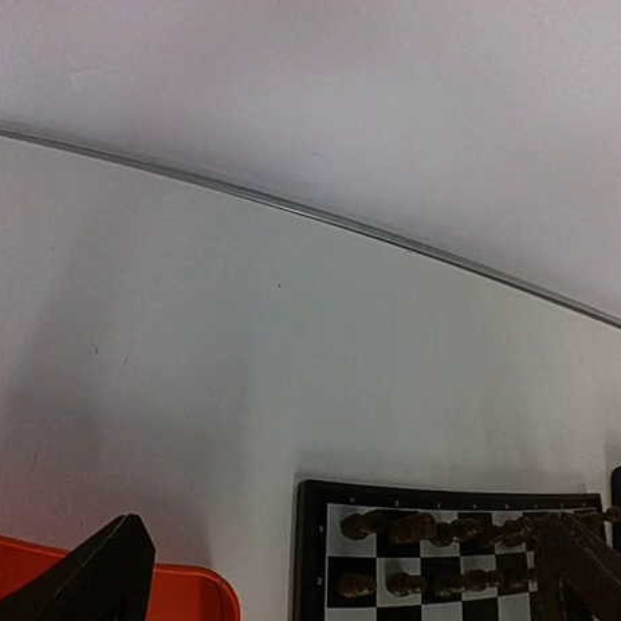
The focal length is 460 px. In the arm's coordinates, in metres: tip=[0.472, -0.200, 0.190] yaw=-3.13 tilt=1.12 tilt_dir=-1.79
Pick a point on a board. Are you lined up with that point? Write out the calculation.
Board: at (503, 616)
Where the gripper would land, going straight down: (225, 571)
Offset right in the image ≈ 0.199 m
Offset up in the image ≈ -0.029 m
Image right, in the arm's axes = (cos(yaw), sin(yaw)) = (cos(-3.13), sin(-3.13)) = (-1.000, -0.012)
Image up, in the arm's axes = (-sin(yaw), cos(yaw)) = (0.012, -1.000)
Move = offset right × image right + offset up × image up = 0.199 × (-1.000, -0.012) + (-0.029) × (0.012, -1.000) = (-0.199, 0.027) m
Target = tip + move = (0.472, -0.200) + (-0.199, 0.027) = (0.273, -0.173) m
Length of the move = √((-0.199)² + 0.027²) = 0.201 m
Lined up (within 0.02 m)? 0.201 ≥ 0.02, so no
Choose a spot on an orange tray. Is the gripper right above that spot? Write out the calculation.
Orange tray: at (208, 604)
Where the gripper would land, going straight down: (225, 571)
Offset right in the image ≈ 0.003 m
Offset up in the image ≈ -0.017 m
Image right, in the arm's axes = (cos(yaw), sin(yaw)) = (cos(-3.13), sin(-3.13)) = (-1.000, -0.012)
Image up, in the arm's axes = (-sin(yaw), cos(yaw)) = (0.012, -1.000)
Move = offset right × image right + offset up × image up = 0.003 × (-1.000, -0.012) + (-0.017) × (0.012, -1.000) = (-0.003, 0.017) m
Target = tip + move = (0.472, -0.200) + (-0.003, 0.017) = (0.469, -0.183) m
Length of the move = √((-0.003)² + 0.017²) = 0.017 m
Lined up (within 0.02 m)? 0.017 < 0.02, so yes
